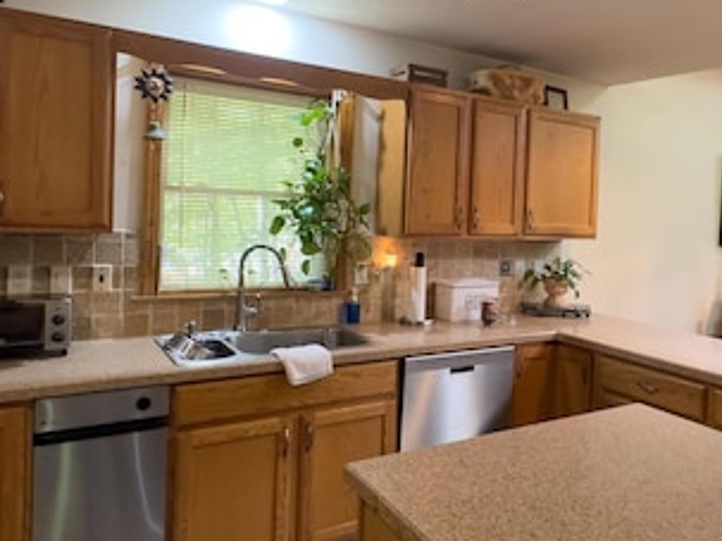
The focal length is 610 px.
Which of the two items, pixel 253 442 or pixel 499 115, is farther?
pixel 499 115

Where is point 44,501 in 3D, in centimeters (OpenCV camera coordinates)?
(-96, 72, 221)

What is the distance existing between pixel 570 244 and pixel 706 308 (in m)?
1.57

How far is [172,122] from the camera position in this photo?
9.40ft

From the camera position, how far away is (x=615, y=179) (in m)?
3.96

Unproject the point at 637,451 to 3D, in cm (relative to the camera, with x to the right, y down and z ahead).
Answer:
(69, 45, 143)

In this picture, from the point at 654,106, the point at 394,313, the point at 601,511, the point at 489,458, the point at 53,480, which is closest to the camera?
the point at 601,511

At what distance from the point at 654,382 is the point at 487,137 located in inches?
59.1

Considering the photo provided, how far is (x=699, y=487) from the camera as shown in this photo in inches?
48.4

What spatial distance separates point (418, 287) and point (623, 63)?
176cm

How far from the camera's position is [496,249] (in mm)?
3622

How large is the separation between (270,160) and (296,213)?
1.01 feet

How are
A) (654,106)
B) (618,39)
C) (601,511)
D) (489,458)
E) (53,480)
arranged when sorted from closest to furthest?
(601,511)
(489,458)
(53,480)
(618,39)
(654,106)

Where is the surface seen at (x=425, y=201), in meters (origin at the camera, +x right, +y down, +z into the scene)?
(0.35, -0.36, 3.06)

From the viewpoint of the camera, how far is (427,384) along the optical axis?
276 cm

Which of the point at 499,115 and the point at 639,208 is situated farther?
the point at 639,208

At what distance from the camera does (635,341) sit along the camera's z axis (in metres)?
2.79

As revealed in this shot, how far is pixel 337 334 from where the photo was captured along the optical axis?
3052 mm

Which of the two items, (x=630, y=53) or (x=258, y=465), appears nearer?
(x=258, y=465)

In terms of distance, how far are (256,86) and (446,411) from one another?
1.76m

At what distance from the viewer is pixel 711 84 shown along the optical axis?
4.26m

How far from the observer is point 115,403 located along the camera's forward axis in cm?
225

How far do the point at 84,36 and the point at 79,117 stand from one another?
0.30 m
